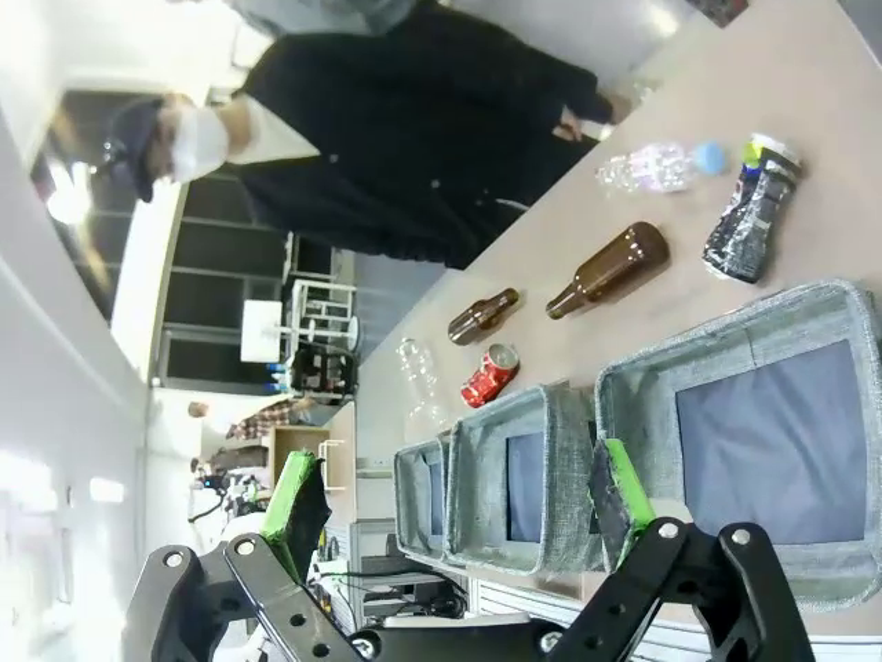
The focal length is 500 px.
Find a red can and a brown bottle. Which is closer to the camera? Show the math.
Red can: at (500, 362), depth ≈ 78.5 cm
Brown bottle: at (626, 261), depth ≈ 51.0 cm
Compare the depths: 51.0 < 78.5
Answer: brown bottle
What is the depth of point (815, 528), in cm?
30.6
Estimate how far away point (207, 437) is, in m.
4.74
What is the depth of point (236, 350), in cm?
544.3
